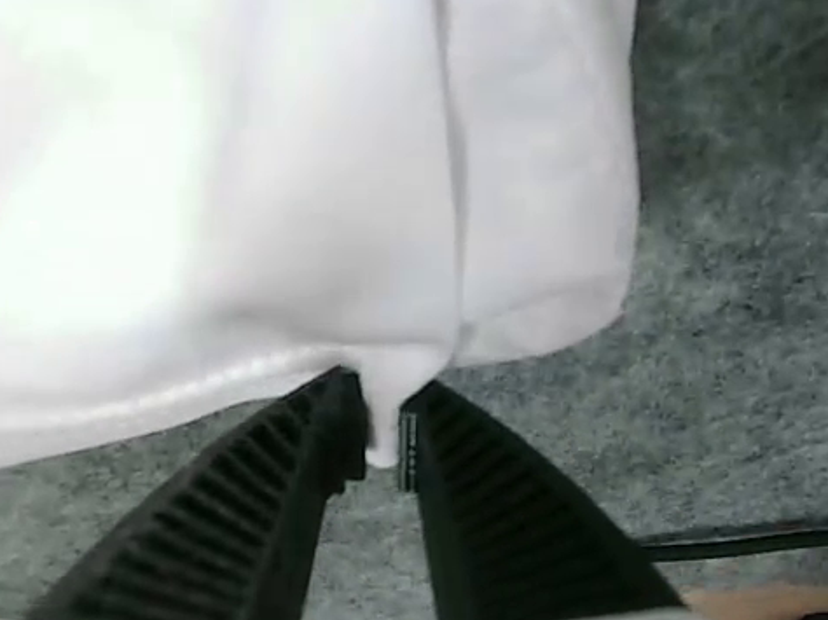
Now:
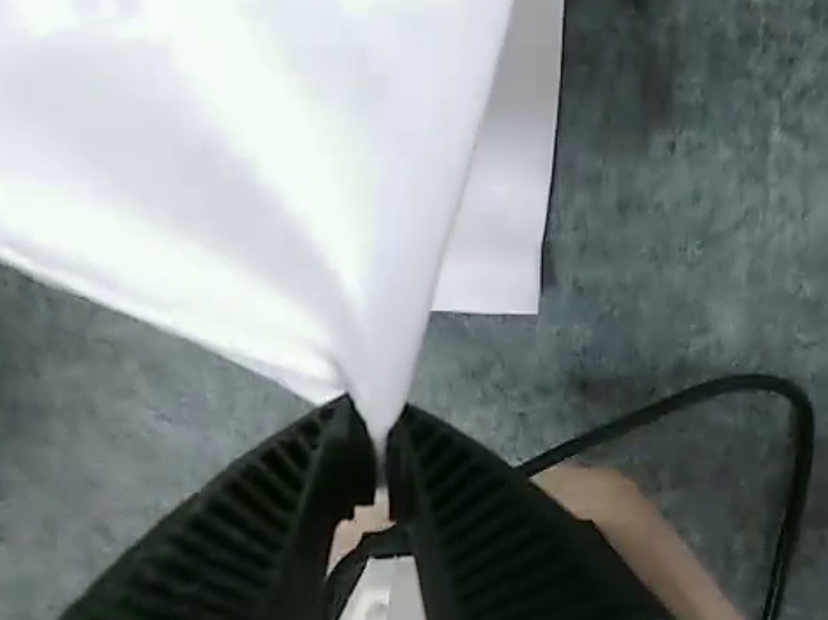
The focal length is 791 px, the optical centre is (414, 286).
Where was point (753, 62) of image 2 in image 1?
out of view
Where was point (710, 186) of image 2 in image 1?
out of view
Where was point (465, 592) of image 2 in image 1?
on the gripper
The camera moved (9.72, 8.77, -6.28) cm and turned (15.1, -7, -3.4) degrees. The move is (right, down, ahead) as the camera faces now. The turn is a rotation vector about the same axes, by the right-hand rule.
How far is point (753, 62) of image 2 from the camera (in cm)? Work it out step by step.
Same point in image 1: out of view, so can't triangulate
Depth by eye ≈ 18.2 cm
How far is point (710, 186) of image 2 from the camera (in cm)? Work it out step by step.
Same point in image 1: out of view, so can't triangulate
Depth by eye ≈ 19.4 cm
